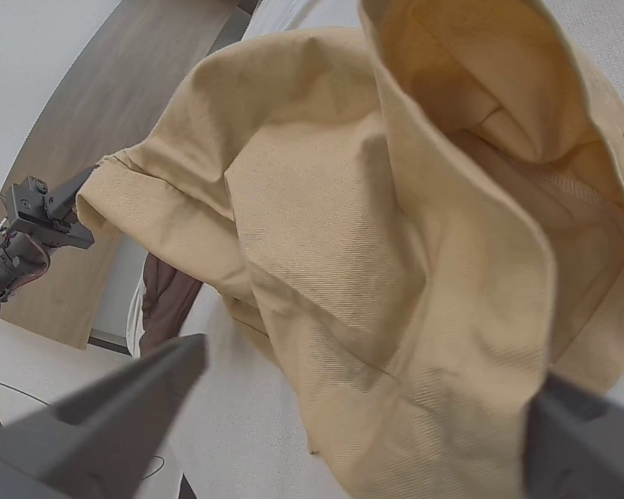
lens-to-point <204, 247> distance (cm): 22.5
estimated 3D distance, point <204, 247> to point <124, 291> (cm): 85.2
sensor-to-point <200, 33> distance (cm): 99.0
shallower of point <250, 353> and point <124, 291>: point <250, 353>
